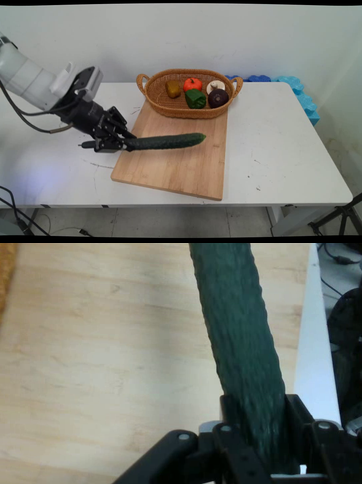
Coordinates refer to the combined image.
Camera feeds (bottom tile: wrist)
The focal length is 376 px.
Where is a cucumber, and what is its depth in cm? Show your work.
Pixel: (240, 336)
Edges: (213, 354), (273, 340)
Size in the image = √((273 − 213)² + (354 − 340)²) = 62 px
True size ≈ 3.2 cm
Distance = focal length × true size ÷ size in the image = 376 × 3.2 ÷ 62 = 19.4 cm
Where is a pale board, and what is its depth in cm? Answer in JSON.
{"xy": [94, 349], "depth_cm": 36.6}
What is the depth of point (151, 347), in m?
0.37
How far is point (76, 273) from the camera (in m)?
0.39
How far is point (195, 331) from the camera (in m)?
0.37
